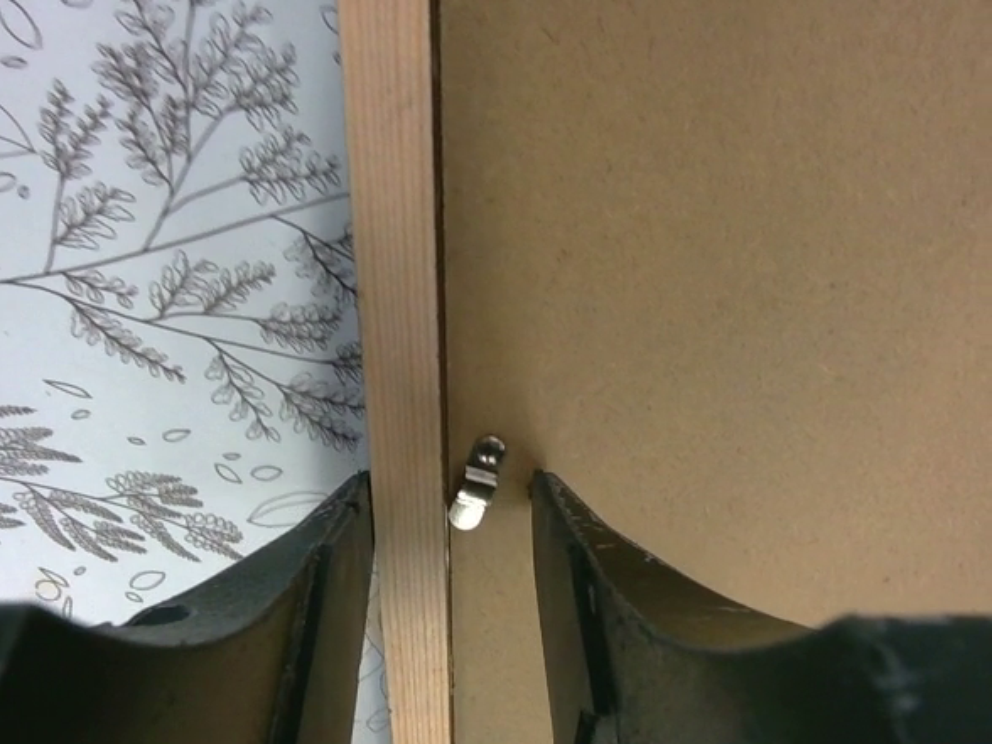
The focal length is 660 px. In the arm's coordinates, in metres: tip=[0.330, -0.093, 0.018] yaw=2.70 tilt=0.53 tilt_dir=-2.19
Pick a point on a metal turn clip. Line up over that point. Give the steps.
Metal turn clip: pixel (476, 490)
Spot straight below the gripper: (452, 492)
Error right in the image ≈ 0.006 m
Error up in the image ≈ -0.001 m
Image right, in the arm's axes = (cos(yaw), sin(yaw)) = (cos(2.70), sin(2.70)) = (-0.904, 0.427)
Image up, in the arm's axes = (-sin(yaw), cos(yaw)) = (-0.427, -0.904)
Move = error right × image right + error up × image up = 0.006 × (-0.904, 0.427) + (-0.001) × (-0.427, -0.904) = (-0.005, 0.003) m
Target = tip + move = (0.330, -0.093) + (-0.005, 0.003) = (0.325, -0.090) m
Length of the move = √((-0.005)² + 0.003²) = 0.006 m
Lined up before moving (within 0.02 m)? 0.006 < 0.02, so yes
